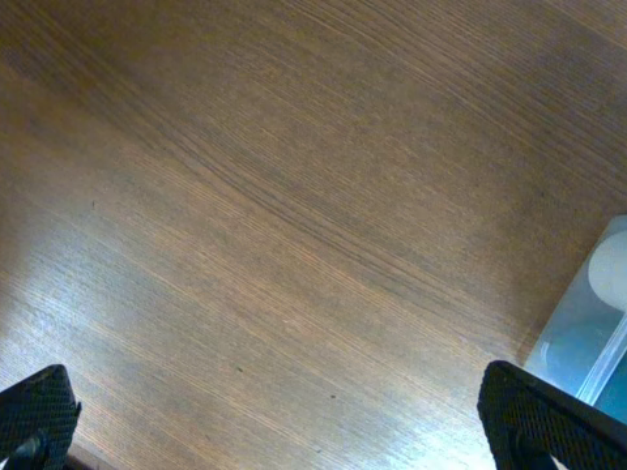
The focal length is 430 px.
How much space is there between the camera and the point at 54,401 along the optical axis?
0.271 feet

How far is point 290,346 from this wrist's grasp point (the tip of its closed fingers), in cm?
31.0

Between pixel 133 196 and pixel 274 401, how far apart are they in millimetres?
235

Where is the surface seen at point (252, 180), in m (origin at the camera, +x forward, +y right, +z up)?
(0.381, -0.056, 0.049)

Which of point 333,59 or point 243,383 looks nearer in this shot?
point 333,59

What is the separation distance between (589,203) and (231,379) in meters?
0.36

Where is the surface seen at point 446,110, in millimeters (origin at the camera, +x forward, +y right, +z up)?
(374, 113, 108)

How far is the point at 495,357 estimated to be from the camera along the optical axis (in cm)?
39.6

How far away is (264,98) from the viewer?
1.225 feet

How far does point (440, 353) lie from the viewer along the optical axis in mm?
396

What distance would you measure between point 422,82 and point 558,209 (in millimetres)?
161

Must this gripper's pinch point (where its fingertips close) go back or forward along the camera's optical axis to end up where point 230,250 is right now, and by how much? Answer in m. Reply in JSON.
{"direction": "forward", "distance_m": 0.292}

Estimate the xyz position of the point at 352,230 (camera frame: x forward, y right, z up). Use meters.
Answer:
(0.385, 0.033, 0.004)

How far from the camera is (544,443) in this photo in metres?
0.08

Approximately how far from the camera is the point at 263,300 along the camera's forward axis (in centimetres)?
39.2

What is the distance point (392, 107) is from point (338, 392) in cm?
26.3

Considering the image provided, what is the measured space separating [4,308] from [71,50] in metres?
0.26

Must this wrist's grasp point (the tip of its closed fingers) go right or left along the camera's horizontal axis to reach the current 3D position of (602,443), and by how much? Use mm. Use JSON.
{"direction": "right", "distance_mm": 51}

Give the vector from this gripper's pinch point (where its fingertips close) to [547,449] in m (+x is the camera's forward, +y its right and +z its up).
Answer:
(-0.017, 0.050, -0.004)

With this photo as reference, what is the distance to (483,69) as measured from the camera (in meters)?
0.37

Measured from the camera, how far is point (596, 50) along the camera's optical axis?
37.0 centimetres

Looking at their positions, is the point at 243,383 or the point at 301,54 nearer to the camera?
the point at 301,54

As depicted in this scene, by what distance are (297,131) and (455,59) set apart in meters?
0.15

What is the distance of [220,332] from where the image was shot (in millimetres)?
395

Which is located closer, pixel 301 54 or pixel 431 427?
pixel 301 54
